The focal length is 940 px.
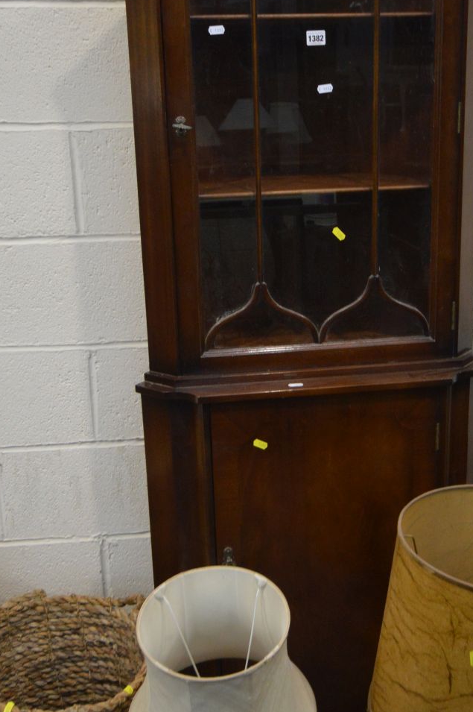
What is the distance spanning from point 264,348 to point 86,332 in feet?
1.61

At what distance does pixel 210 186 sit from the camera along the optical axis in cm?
161

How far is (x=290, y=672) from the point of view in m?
1.48

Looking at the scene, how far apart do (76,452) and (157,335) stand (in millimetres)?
530

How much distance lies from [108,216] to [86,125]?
0.60ft

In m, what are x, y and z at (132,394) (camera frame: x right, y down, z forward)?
(-0.22, 0.08, 2.04)

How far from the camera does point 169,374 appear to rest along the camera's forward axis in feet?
5.45

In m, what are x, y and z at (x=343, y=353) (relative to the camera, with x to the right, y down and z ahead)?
(0.19, -0.01, 1.67)

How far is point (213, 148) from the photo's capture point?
160cm

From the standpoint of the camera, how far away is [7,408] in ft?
6.68

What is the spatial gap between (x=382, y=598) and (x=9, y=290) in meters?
0.97

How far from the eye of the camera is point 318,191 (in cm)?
162

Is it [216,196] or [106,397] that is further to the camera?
[106,397]

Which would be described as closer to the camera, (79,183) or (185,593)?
(185,593)

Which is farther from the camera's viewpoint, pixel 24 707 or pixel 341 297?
pixel 24 707

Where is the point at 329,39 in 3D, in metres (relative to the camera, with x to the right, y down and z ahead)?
(0.16, -0.53, 1.57)

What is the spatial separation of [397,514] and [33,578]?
879 mm

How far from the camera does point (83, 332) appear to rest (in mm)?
1993

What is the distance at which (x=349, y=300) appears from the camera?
66.1 inches

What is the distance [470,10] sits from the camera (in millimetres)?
1546

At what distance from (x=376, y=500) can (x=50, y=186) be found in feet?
2.93
